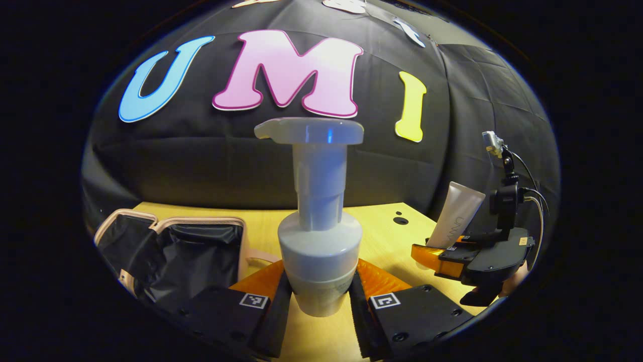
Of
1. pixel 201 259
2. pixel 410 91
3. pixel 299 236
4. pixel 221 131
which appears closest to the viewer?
pixel 299 236

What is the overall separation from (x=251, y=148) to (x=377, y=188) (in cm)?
42.8

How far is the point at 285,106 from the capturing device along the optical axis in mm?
337

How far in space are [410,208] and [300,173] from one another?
2.104 ft

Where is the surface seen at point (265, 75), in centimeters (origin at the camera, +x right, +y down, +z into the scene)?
(-13.8, -29.0, 28.0)

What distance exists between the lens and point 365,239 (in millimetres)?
398

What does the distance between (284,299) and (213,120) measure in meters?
0.41

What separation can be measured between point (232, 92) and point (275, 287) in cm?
41.1

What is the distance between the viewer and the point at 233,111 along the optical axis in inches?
11.75

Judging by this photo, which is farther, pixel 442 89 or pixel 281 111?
pixel 442 89

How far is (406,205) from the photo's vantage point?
0.62 meters

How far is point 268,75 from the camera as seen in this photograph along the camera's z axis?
11.10 inches

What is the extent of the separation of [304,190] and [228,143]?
36.9cm

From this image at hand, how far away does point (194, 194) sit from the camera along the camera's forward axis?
0.38 metres

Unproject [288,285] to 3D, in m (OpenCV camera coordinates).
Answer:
(-0.025, 0.080, 0.090)

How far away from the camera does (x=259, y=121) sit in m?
0.34

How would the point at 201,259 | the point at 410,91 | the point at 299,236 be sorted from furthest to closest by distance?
the point at 410,91 > the point at 201,259 > the point at 299,236

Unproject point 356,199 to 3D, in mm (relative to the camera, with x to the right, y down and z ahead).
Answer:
(109, 59, 555)

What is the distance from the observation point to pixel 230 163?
366mm

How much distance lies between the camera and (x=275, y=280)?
9.0 centimetres

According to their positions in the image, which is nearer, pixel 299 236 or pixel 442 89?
pixel 299 236

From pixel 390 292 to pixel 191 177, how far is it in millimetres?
506

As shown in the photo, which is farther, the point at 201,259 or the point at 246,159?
the point at 246,159
